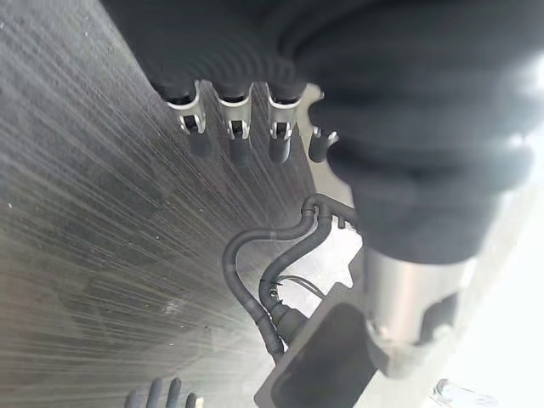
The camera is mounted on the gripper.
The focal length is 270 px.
Operator: Report the depth value at the spot at (172, 79).
A) 44 mm B) 89 mm C) 22 mm
Robot: B) 89 mm
Operator: Depth of the spot at (444, 244) from the viewer?
A) 193 mm B) 116 mm C) 70 mm D) 320 mm
Robot: C) 70 mm
Operator: Which is at less depth: the spot at (378, 276) or the spot at (510, 143)?
A) the spot at (378, 276) B) the spot at (510, 143)
Robot: B) the spot at (510, 143)
Operator: What's the distance to the spot at (389, 185) from the camera position?
A) 68 mm B) 8 mm C) 16 mm D) 34 mm
Robot: A) 68 mm
Operator: How far into the scene is the spot at (382, 296), counting from the camera?
A) 237 mm B) 84 mm C) 399 mm D) 141 mm
Robot: B) 84 mm
Operator: The spot at (365, 171) is less than 100 mm from camera, true?
A) Yes B) No
Robot: A) Yes
